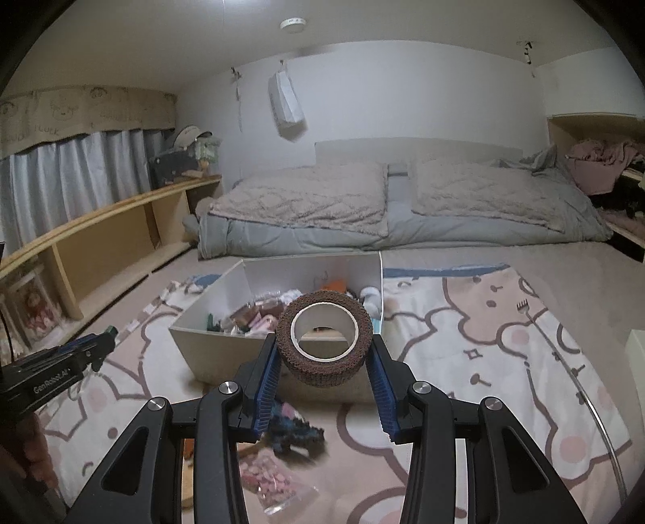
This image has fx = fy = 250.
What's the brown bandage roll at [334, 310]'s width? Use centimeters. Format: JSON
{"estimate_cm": 4.3}
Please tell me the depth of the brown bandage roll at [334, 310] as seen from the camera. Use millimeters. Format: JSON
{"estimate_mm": 124}
